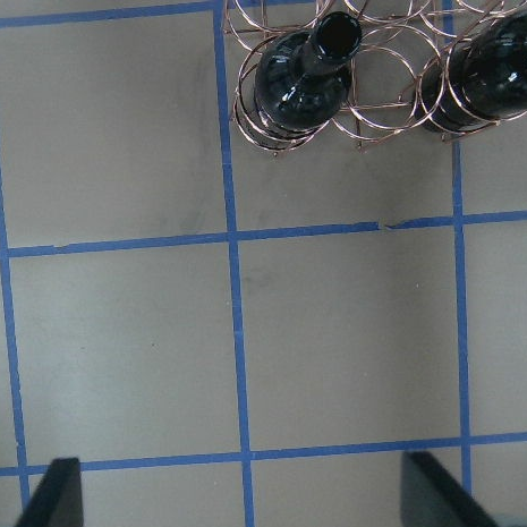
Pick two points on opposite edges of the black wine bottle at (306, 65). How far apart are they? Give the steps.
Actual span ≈ 6.6 cm
Edges: (291, 33), (332, 117)
Apparent span = √((332 − 291)² + (117 − 33)²) = 93 px
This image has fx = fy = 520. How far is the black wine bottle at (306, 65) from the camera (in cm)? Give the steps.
Depth = focal length × actual span / apparent span = 520 × 6.6 / 93 = 36.9 cm
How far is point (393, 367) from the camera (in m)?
0.560
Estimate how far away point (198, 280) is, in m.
0.557
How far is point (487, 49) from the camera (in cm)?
39.1
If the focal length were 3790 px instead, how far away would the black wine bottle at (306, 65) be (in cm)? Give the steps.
Depth = focal length × actual span / apparent span = 3790 × 6.6 / 93 = 269.0 cm
